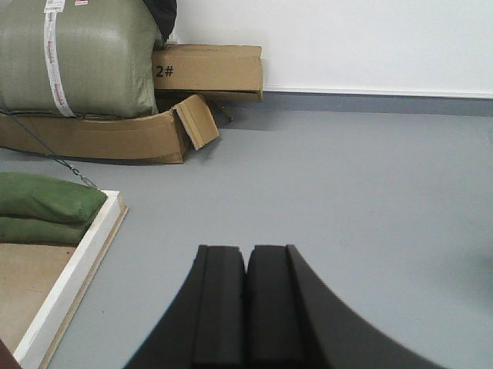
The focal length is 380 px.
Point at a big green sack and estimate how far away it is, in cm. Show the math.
Position in the image: (38, 196)
Edge pixels: (49, 220), (54, 178)
Size in pixels = √((54 − 49)² + (220 − 178)²) = 42 px
Real size ≈ 15.1 cm
Distance from the camera = focal length × real size ÷ size in pixels = 380 × 15.1 ÷ 42 = 136.6 cm
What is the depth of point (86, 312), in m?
1.126
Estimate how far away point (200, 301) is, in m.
0.099
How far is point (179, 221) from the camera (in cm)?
142.7
